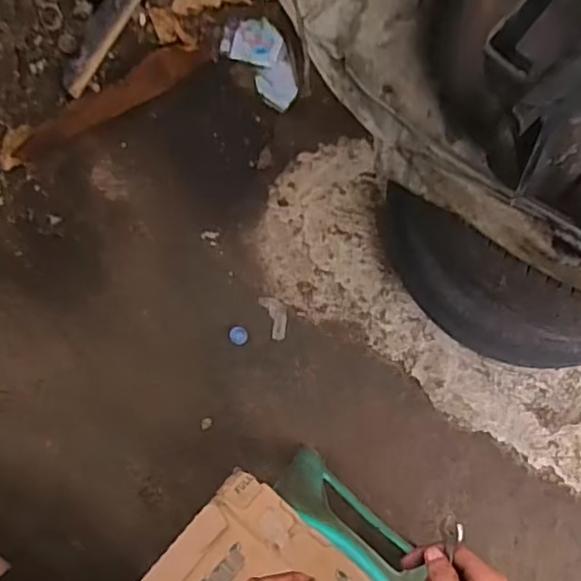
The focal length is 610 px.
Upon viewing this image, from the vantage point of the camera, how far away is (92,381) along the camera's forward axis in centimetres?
119.2

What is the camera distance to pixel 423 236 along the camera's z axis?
1.006 m

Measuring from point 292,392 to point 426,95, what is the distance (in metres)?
0.618

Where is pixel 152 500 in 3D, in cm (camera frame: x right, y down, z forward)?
(-26.2, 40.1, 110.7)

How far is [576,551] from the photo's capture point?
101.4 centimetres

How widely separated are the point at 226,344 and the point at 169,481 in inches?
11.08

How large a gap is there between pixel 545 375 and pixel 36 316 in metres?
0.981

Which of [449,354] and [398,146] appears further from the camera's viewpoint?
[449,354]

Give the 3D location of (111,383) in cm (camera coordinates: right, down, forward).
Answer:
(-34.5, 18.9, 118.3)

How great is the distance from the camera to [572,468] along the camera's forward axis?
1068 millimetres

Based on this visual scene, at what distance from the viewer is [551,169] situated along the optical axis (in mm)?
569

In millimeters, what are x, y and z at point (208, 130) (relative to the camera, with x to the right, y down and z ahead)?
(-152, -281, 1276)

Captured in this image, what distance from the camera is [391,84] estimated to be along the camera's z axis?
68.3 cm

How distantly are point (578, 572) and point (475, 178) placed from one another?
768mm

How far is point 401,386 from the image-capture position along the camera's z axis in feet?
3.710

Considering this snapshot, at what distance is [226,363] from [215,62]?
56.4 centimetres

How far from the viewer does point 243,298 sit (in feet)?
3.918

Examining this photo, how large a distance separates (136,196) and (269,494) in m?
0.760

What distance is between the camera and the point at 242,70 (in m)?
1.288
